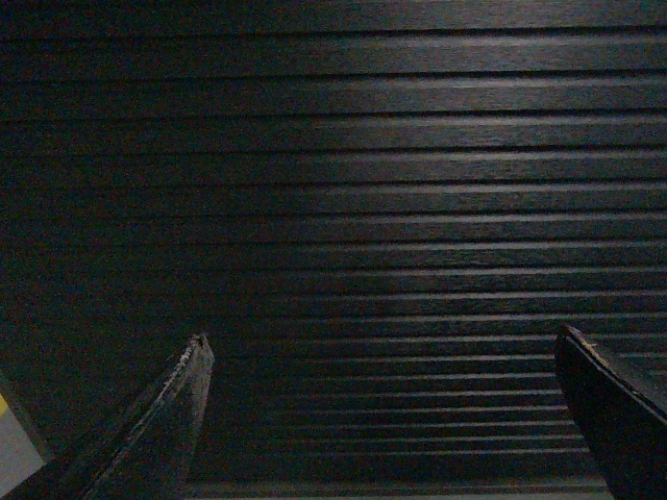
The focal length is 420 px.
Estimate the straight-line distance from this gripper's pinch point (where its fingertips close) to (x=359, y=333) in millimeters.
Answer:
250

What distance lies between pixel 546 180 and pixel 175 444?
279 mm

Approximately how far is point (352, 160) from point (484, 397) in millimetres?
255

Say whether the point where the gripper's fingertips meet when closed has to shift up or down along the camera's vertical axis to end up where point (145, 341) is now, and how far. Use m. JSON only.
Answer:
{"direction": "down", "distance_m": 0.044}

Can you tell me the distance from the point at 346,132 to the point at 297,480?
364 mm

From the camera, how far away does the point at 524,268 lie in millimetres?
315

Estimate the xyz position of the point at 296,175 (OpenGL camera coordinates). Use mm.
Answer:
(-31, 56, -278)

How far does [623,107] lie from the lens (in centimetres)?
25.7

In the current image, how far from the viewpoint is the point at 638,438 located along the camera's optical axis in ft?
0.24

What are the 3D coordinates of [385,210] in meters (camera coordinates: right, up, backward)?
(0.029, 0.034, -0.293)

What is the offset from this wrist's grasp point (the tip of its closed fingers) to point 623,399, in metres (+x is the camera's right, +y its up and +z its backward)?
(0.043, -0.003, 0.024)

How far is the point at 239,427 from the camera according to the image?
399 millimetres

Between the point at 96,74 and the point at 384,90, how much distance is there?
17.1 cm

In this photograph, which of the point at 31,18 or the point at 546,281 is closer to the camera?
the point at 31,18

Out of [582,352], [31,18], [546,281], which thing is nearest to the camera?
[582,352]

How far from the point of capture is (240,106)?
0.26 metres

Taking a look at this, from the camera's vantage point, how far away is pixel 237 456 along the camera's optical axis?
41.9cm

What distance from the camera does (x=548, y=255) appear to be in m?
0.31

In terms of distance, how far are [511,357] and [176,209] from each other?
0.29 metres

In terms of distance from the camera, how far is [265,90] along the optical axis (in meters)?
0.25

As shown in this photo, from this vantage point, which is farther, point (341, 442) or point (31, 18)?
point (341, 442)

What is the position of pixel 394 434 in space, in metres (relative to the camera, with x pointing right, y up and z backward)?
(0.050, -0.173, -0.412)

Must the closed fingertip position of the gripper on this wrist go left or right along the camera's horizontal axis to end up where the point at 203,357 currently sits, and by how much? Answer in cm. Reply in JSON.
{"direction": "left", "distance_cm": 4.1}

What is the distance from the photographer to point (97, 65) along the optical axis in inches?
9.60

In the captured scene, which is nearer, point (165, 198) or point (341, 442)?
point (165, 198)

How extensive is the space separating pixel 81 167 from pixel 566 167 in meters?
0.32

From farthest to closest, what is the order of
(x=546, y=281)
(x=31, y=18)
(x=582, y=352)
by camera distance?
(x=546, y=281) → (x=31, y=18) → (x=582, y=352)
